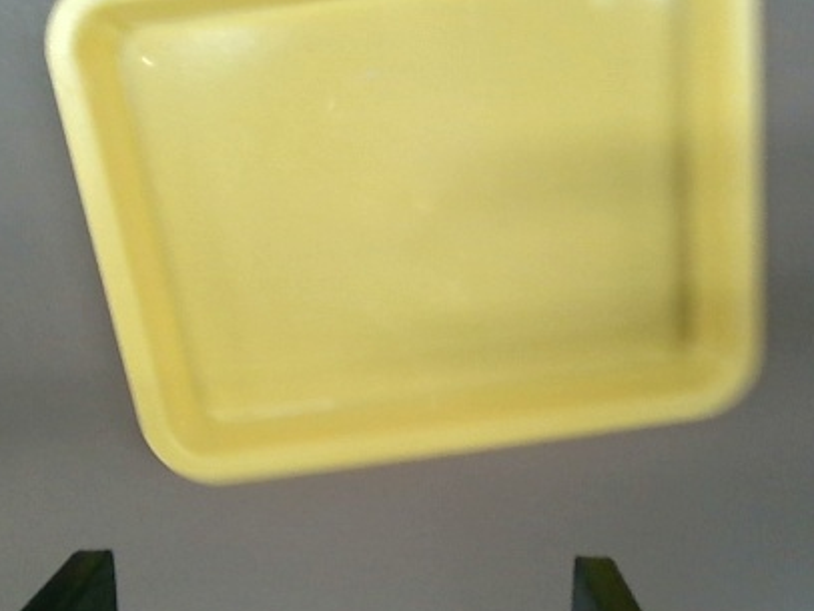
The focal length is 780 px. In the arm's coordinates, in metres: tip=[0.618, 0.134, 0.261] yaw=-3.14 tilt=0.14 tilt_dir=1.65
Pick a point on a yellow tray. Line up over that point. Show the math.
Yellow tray: pixel (420, 187)
Where the gripper would land: (373, 276)
Offset right in the picture ≈ 0.025 m
Offset up in the picture ≈ 0.048 m
Picture right, in the arm's axes = (cos(yaw), sin(yaw)) = (cos(-3.14), sin(-3.14)) = (-1.000, -0.002)
Picture up, in the arm's axes = (-sin(yaw), cos(yaw)) = (0.002, -1.000)
Move = offset right × picture right + offset up × picture up = 0.025 × (-1.000, -0.002) + 0.048 × (0.002, -1.000) = (-0.025, -0.048) m
New position = tip + move = (0.618, 0.134) + (-0.025, -0.048) = (0.593, 0.086) m
Distance to move = √((-0.025)² + (-0.048)²) = 0.054 m
Already lined up (within 0.02 m)? 0.054 ≥ 0.02, so no
